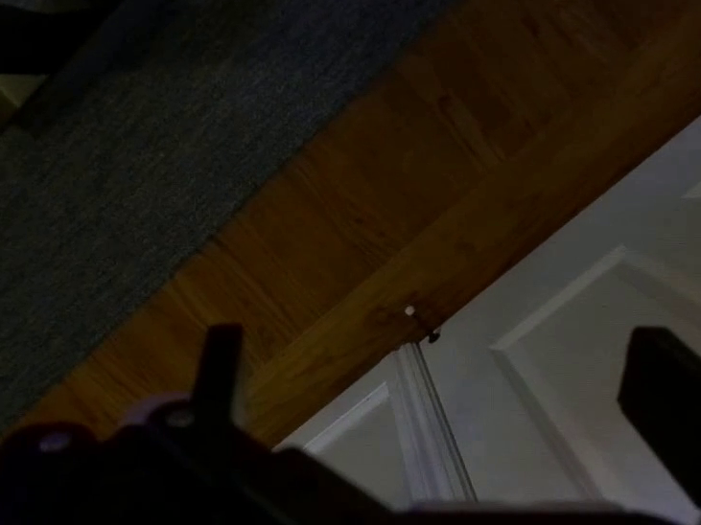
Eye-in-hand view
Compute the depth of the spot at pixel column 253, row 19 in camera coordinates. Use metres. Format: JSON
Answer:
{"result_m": 1.18}
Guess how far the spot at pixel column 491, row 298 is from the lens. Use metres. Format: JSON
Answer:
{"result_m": 1.25}
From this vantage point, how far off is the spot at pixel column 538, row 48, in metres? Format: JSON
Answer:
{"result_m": 1.22}
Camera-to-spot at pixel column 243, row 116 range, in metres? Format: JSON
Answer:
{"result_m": 1.22}
